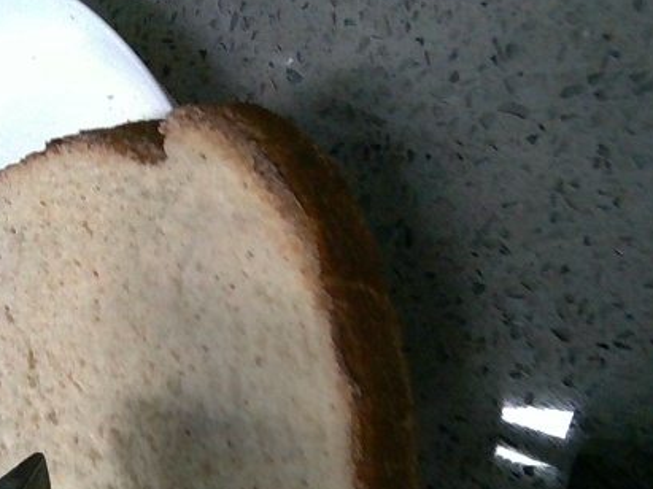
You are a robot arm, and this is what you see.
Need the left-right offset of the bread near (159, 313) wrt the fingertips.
For the bread near (159, 313): 22 mm left.

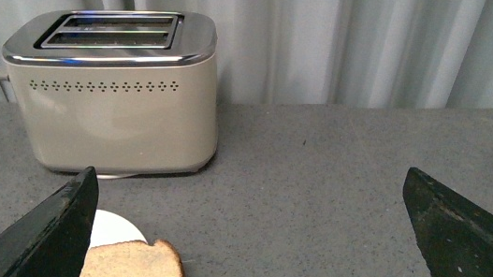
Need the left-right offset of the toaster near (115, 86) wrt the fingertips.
For the toaster near (115, 86): 118 mm left.

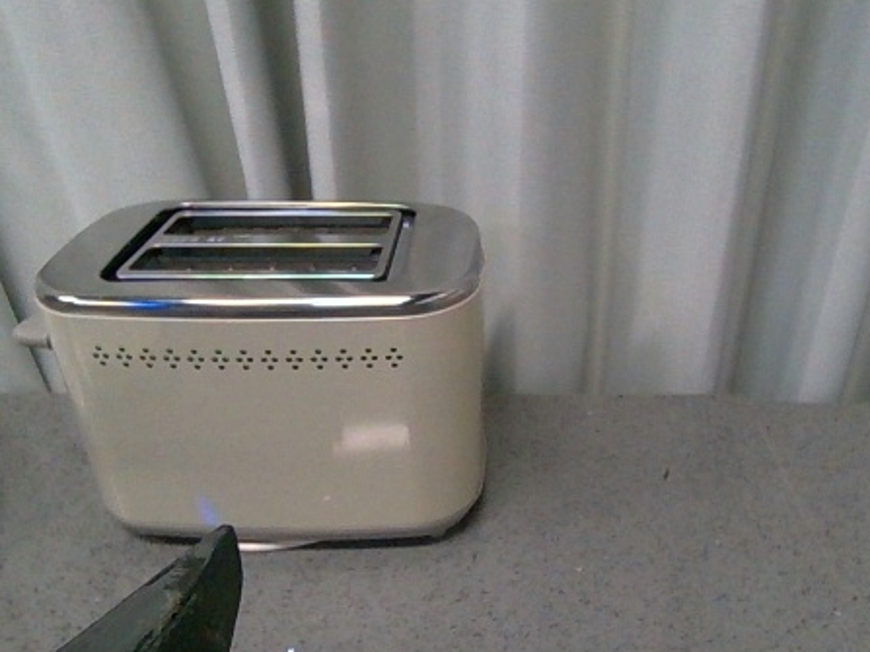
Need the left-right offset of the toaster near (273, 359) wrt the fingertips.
For the toaster near (273, 359): 119 mm left.

